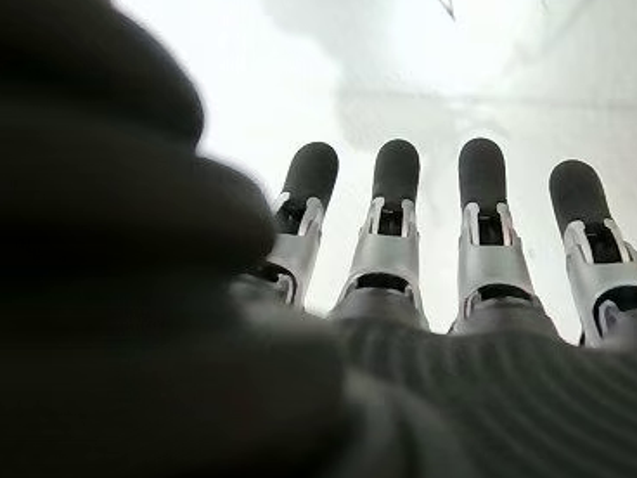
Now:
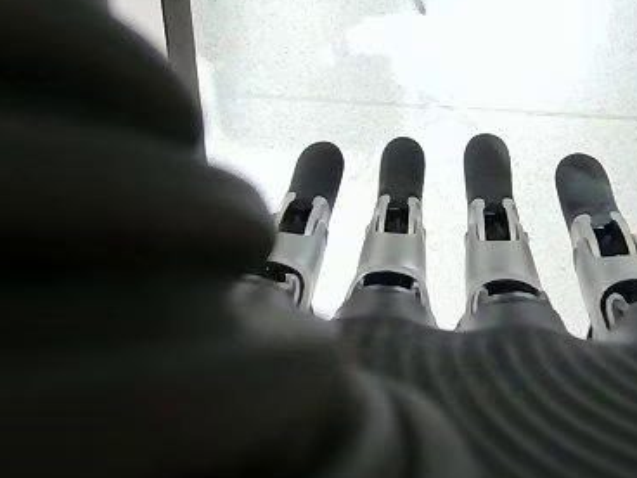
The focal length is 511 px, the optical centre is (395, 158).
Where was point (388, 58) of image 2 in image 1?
[180, 49]
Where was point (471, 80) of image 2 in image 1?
[261, 67]
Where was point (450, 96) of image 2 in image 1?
[245, 83]
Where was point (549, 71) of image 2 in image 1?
[332, 54]
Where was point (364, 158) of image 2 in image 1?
hidden
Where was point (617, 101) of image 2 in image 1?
[399, 79]
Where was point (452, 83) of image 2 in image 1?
[244, 71]
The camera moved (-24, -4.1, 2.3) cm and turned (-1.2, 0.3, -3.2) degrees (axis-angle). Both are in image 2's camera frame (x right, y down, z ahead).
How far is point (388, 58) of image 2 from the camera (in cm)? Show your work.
In image 1: (180, 49)
Lens distortion: small
Corrected for the turn = (180, 49) rotated by (1.2, -0.3, 3.2) degrees = (183, 25)
Shift in x = 183 - 388 = -205 px
Pixels from centre = 183 - 395 = -212 px
Depth = (focal length * move right - pixels from centre * move ahead) / shift = (511 * (-24) - (-212) * 2.3) / (-205) = (-12264 - (-487.6)) / (-205) = -11776.4 / (-205) = 57.4 cm
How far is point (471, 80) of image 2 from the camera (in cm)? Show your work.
In image 1: (261, 67)
Lens distortion: small
Corrected for the turn = (261, 67) rotated by (1.2, -0.3, 3.2) degrees = (263, 48)
Shift in x = 263 - 471 = -208 px
Pixels from centre = 263 - 395 = -132 px
Depth = (focal length * move right - pixels from centre * move ahead) / shift = (511 * (-24) - (-132) * 2.3) / (-208) = (-12264 - (-303.6)) / (-208) = -11960.4 / (-208) = 57.5 cm
